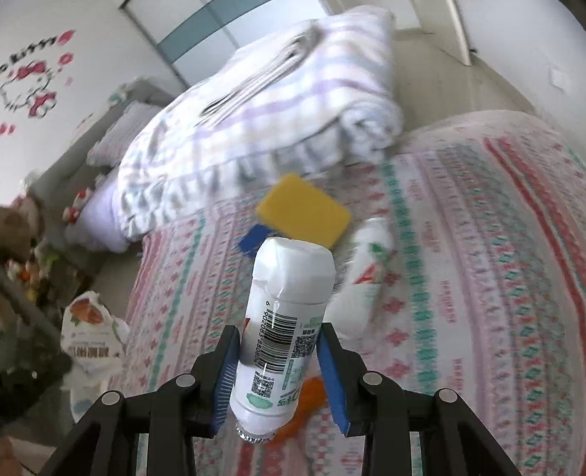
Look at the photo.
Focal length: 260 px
- the white bottle at column 283, row 327 → the surface at column 483, row 285 length: 184 millimeters
